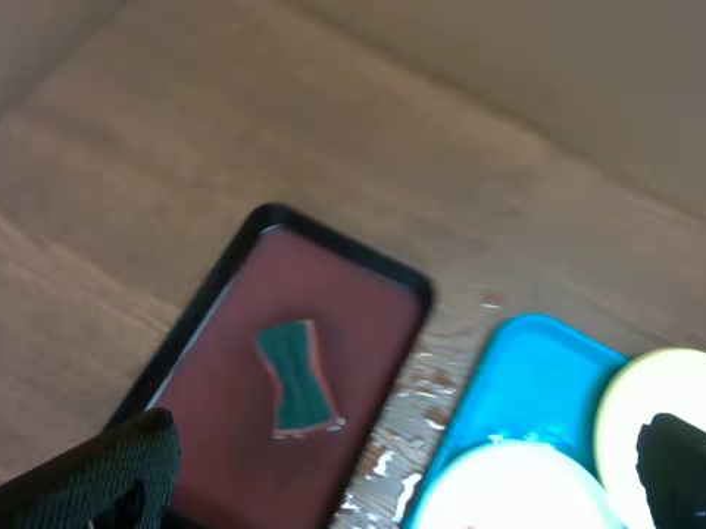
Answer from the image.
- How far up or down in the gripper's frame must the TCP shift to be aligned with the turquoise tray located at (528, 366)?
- Move the gripper 215 mm down.
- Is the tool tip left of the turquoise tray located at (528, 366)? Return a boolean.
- True
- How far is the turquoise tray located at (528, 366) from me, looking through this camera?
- It's about 457 mm away.
